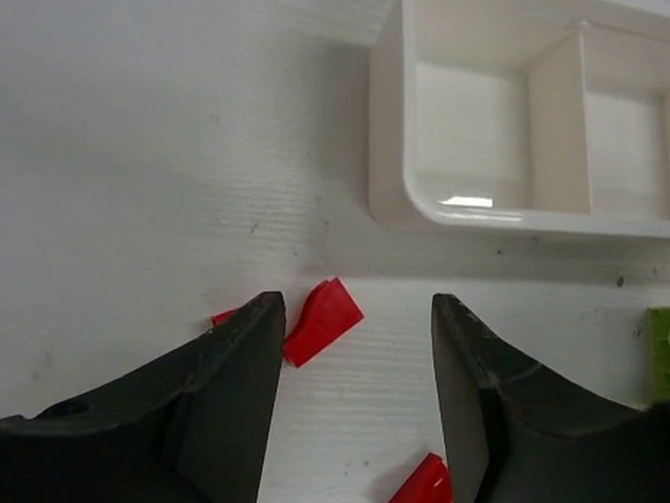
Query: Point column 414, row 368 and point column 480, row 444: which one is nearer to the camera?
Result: point column 480, row 444
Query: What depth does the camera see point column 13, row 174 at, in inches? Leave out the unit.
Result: 8
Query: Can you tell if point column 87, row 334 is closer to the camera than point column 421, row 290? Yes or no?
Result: Yes
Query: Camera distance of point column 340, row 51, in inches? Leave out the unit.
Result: 9
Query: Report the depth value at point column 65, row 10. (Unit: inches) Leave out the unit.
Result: 8
